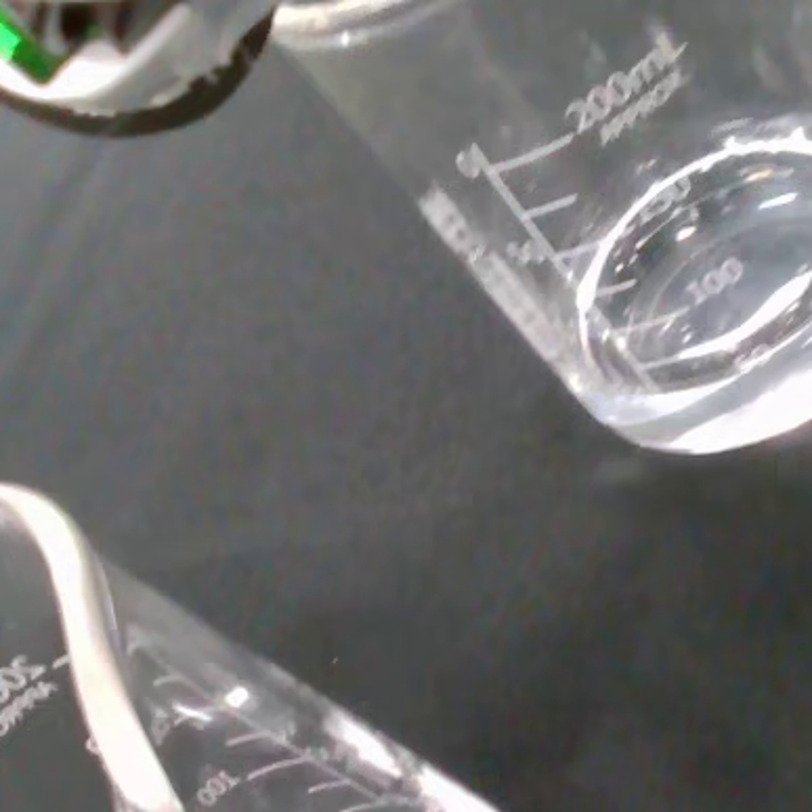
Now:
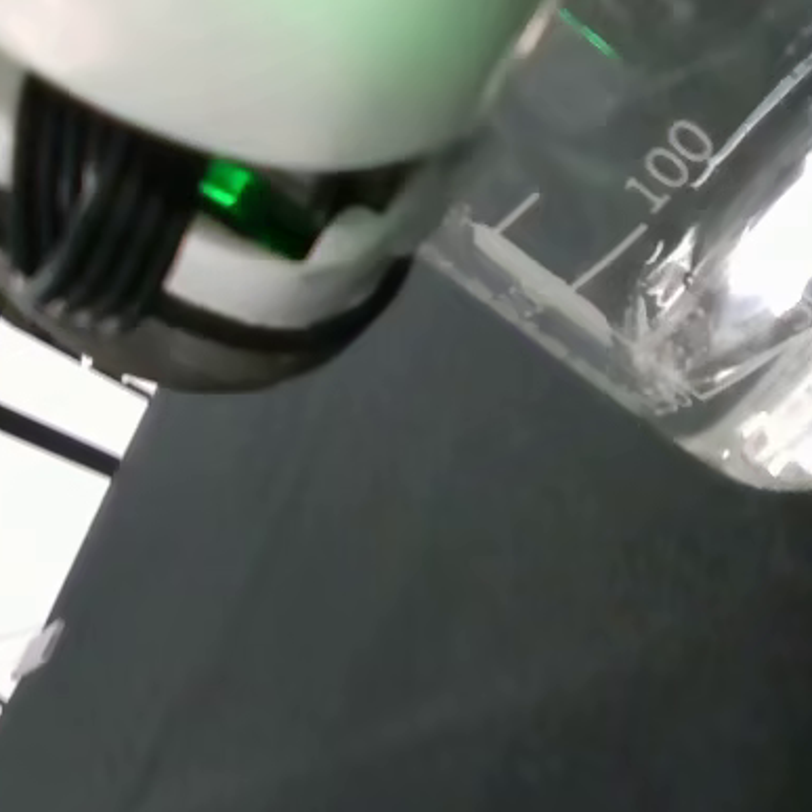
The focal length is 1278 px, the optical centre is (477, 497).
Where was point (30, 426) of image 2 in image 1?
out of view
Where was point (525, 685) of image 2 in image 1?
[332, 536]
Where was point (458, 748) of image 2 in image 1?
[266, 575]
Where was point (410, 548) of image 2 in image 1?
[204, 411]
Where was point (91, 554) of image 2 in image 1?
out of view
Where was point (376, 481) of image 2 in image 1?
[160, 344]
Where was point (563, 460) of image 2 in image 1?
[366, 370]
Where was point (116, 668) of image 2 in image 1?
out of view
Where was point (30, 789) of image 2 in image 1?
out of view
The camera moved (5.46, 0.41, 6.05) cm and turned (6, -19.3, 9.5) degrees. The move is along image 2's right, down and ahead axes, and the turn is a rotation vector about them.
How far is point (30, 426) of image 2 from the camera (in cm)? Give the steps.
Match in image 1: out of view, so can't triangulate
Depth by eye ≈ 96.7 cm
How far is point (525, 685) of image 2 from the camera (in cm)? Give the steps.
Match in image 1: (332, 536)
Lens distortion: small
Corrected for the turn = (332, 536) rotated by (-6, 19.3, -9.5) degrees = (787, 661)
Disparity in x = 787 − 525 = 262 px
Pixels from centre = 787 − 477 = 310 px
Depth = (focal length × move right − pixels from centre × move ahead) ÷ disparity = (1278 × 5.46 − 310 × 6.05) ÷ 262 = (6977.88 − 1875.5) ÷ 262 = 5102.38 ÷ 262 = 19.5 cm
